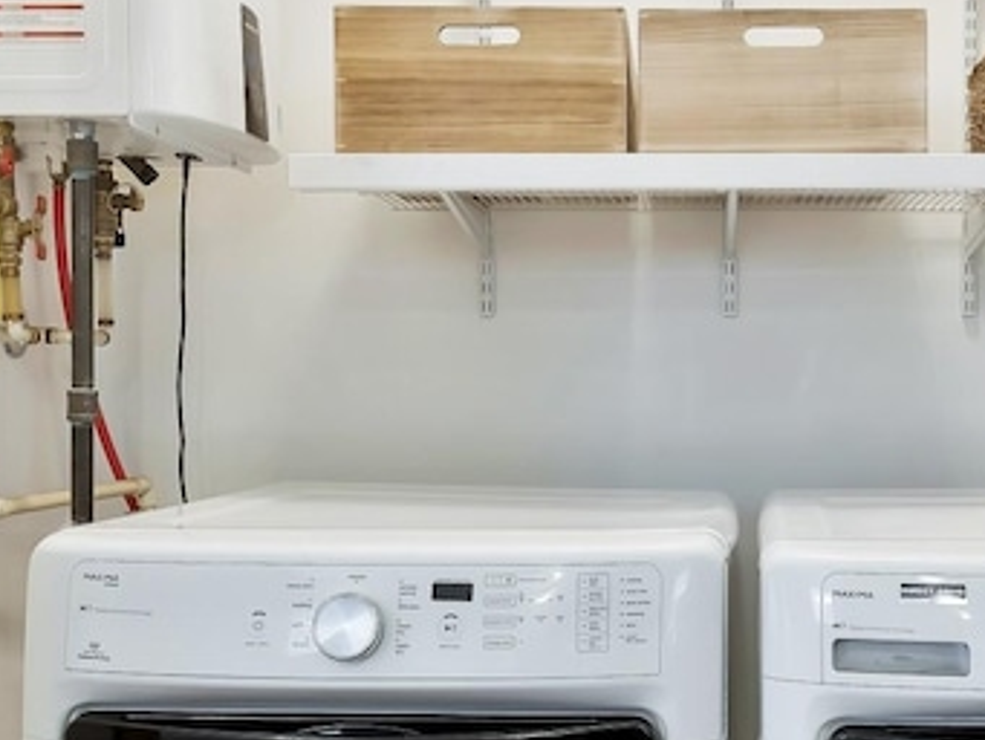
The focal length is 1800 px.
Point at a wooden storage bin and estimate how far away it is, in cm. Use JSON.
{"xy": [480, 82], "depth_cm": 211.8}
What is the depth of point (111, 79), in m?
2.010
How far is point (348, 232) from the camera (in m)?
2.664
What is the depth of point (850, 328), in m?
2.683
